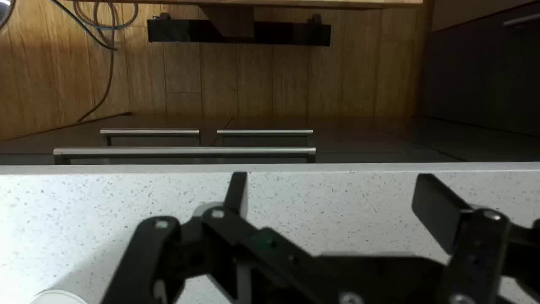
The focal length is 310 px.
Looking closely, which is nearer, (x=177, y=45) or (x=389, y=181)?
(x=389, y=181)

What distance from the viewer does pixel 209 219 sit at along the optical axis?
111mm

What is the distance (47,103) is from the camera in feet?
3.988

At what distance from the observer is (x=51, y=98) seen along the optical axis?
1212 mm

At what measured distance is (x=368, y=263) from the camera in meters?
0.093

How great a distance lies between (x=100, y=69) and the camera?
1.193 m

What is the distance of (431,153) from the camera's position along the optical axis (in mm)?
473

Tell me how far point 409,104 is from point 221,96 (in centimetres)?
75.8

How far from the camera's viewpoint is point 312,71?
1.215 meters

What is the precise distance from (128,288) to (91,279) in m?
0.333

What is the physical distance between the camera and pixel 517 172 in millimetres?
355

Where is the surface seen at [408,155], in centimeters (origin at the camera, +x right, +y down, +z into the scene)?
(19.9, 0.3, 45.1)

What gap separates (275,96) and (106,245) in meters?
0.968

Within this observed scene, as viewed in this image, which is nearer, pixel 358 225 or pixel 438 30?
pixel 358 225

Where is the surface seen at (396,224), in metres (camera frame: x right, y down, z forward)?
(0.143, 0.082, 0.354)

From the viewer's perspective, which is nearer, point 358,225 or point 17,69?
point 358,225

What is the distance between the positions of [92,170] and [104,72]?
1.029 m

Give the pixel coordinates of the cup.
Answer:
[58, 298]
